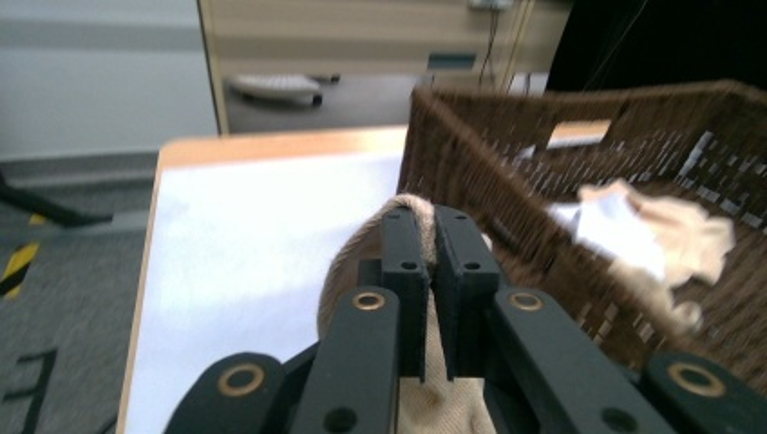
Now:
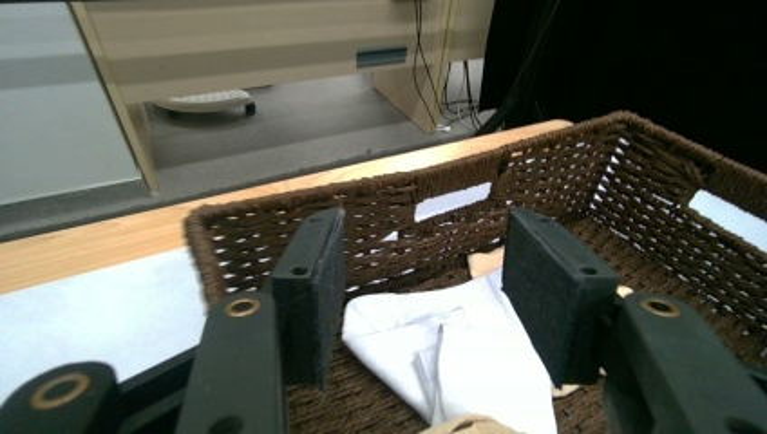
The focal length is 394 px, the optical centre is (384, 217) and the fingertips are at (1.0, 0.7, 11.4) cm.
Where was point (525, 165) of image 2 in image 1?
[640, 112]
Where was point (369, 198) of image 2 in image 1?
[525, 108]
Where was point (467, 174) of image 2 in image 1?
[597, 109]
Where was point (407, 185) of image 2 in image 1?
[552, 108]
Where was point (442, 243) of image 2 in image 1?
[564, 168]
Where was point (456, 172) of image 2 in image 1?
[589, 106]
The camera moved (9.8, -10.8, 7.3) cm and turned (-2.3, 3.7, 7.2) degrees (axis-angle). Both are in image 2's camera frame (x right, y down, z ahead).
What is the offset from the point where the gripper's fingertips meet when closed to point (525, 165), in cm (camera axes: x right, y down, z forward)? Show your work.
Same point in image 1: (640, 112)
Lens distortion: small
Corrected for the turn = (640, 112) rotated by (2.3, -3.7, -7.2) degrees = (593, 70)
Shift in y = 70 - 165 = -95 px
Pixels from centre = 70 - 217 = -147 px
Depth = (focal length * move down - pixels from centre * move ahead) / shift = (394 * (-10.8) - (-147) * 7.3) / (-95) = (-4255.2 - (-1073.1)) / (-95) = -3182.1 / (-95) = 33.5 cm
Right of the camera = (x - centre x) * depth / focal length = (525 - 384) * 33.5 / 394 = 12.0 cm
Down from the camera = (y - centre y) * depth / focal length = (165 - 217) * 33.5 / 394 = -4.4 cm
From the fingertips = (right, down, depth) - fingertips = (12.0, -4.4, 33.5) - (1.0, 0.7, 11.4) = (11.0, -5.1, 22.1) cm
If I closed now, would that point be between the fingertips? no
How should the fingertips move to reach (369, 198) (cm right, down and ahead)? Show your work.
Same point in image 1: (525, 108)
Lens distortion: small
Corrected for the turn = (525, 108) rotated by (2.3, -3.7, -7.2) degrees = (483, 78)
Shift in y = 78 - 198 = -120 px
Pixels from centre = 78 - 217 = -139 px
Depth = (focal length * move down - pixels from centre * move ahead) / shift = (394 * (-10.8) - (-139) * 7.3) / (-120) = (-4255.2 - (-1014.7)) / (-120) = -3240.5 / (-120) = 27.0 cm
Right of the camera = (x - centre x) * depth / focal length = (369 - 384) * 27.0 / 394 = -1.0 cm
Down from the camera = (y - centre y) * depth / focal length = (198 - 217) * 27.0 / 394 = -1.3 cm
From the fingertips = (right, down, depth) - fingertips = (-1.0, -1.3, 27.0) - (1.0, 0.7, 11.4) = (-2.0, -2.0, 15.6) cm
If I closed now, would that point be between the fingertips? no
